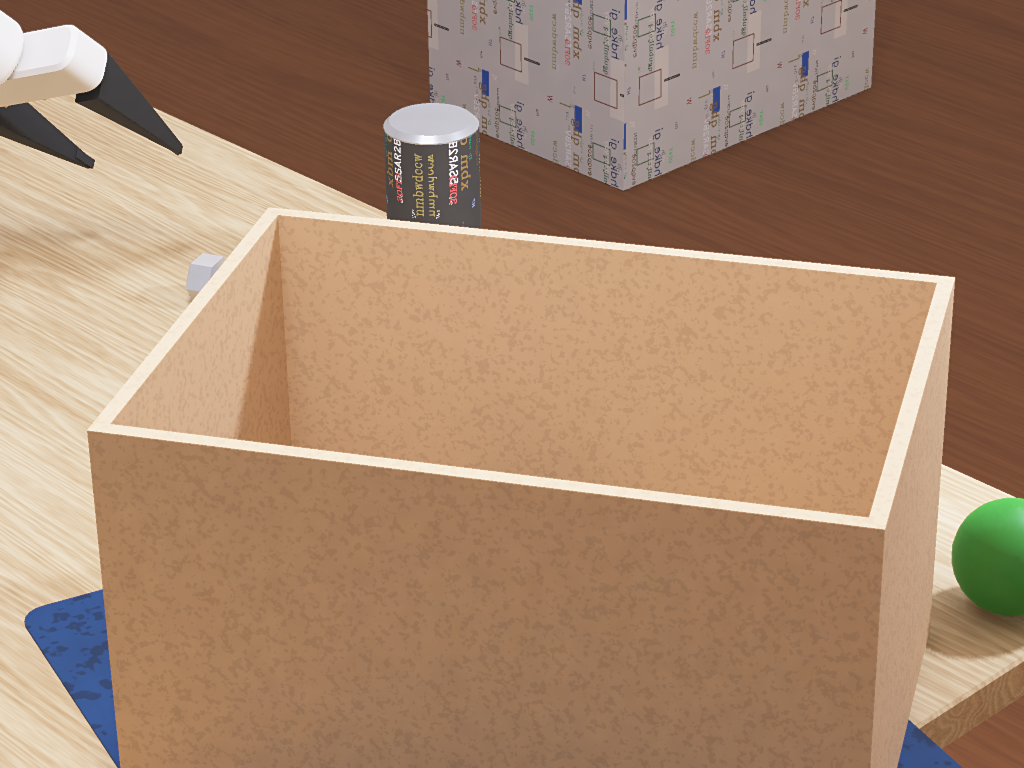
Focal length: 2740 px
the spot at (822, 496) depth estimate:
151 cm.
dist the spot at (252, 523) to the spot at (599, 231):
232 cm.
camera range to the spot at (79, 56):
177 cm.
the spot at (252, 523) z-depth:
130 cm.
the spot at (599, 231) vs the spot at (894, 305) depth delta:
215 cm.
sensor-to-spot at (406, 360) distance:
154 cm.
viewer distance to the spot at (569, 713):
130 cm.
straight-line distance the spot at (569, 713) to the spot at (894, 305):
30 cm.
